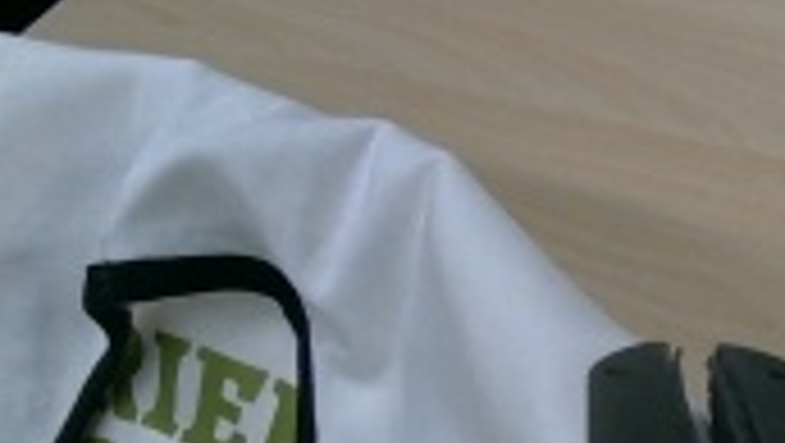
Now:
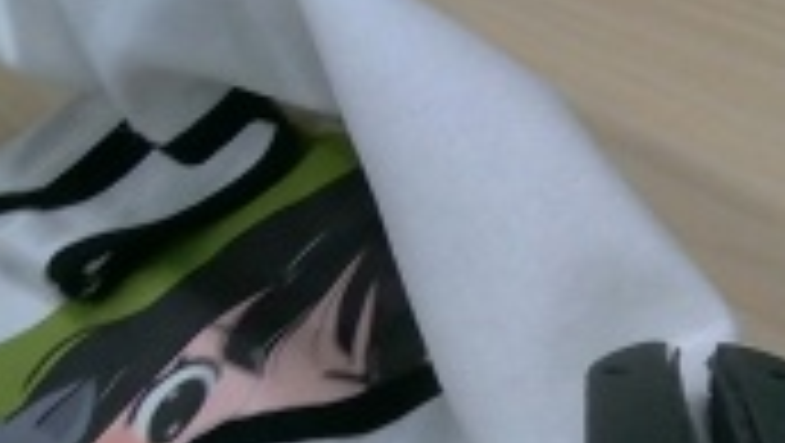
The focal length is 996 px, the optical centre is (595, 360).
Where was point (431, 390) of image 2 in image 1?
out of view
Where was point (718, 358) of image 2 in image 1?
on the gripper
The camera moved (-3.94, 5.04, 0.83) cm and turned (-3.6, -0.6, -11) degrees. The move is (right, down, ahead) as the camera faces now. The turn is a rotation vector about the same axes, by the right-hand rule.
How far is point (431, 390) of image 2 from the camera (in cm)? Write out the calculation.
Match in image 1: out of view, so can't triangulate
Depth by eye ≈ 21.0 cm
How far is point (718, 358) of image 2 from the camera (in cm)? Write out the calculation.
Match in image 1: it moves with the camera, so can't triangulate
Depth by eye ≈ 9.9 cm
